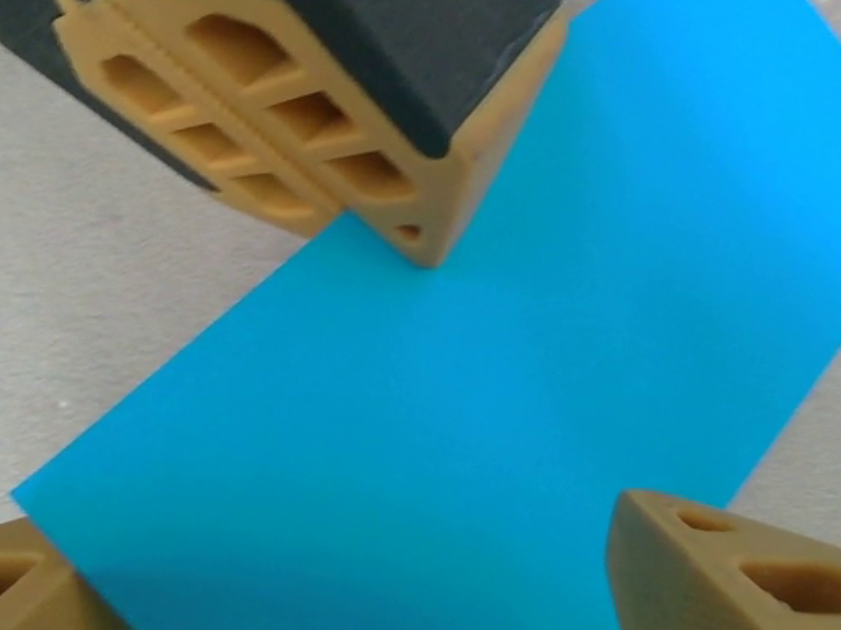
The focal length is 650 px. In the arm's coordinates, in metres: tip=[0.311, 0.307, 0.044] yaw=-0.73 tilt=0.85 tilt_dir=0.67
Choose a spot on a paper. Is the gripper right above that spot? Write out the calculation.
Paper: at (517, 391)
Where the gripper would land: (382, 520)
Error right in the image ~ 0.024 m
Error up in the image ~ 0.021 m
Image right, in the arm's axes = (cos(yaw), sin(yaw)) = (cos(-0.73), sin(-0.73)) = (0.745, -0.667)
Image up, in the arm's axes = (-sin(yaw), cos(yaw)) = (0.667, 0.745)
Move = error right * image right + error up * image up = 0.024 * (0.745, -0.667) + 0.021 * (0.667, 0.745) = (0.032, 0.000) m
Target = tip + move = (0.311, 0.307) + (0.032, 0.000) = (0.343, 0.307) m
Length of the move = sqrt(0.032**2 + 0.000**2) = 0.032 m
Lined up (within 0.02 m)? 0.032 >= 0.02, so no
